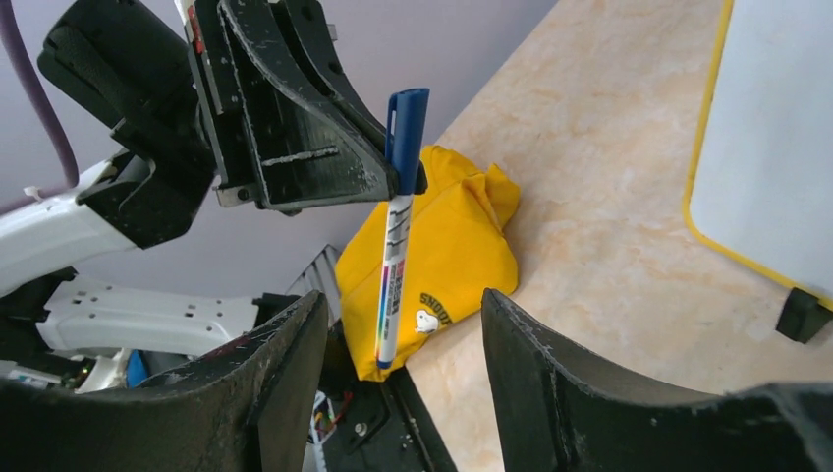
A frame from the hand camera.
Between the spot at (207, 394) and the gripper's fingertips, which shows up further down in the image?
the spot at (207, 394)
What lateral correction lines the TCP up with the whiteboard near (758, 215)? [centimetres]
21.8 right
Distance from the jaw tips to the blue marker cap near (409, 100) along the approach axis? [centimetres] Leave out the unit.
5.8
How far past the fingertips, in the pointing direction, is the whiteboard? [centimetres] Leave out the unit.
9.9
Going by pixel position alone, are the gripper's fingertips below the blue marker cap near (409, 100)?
yes
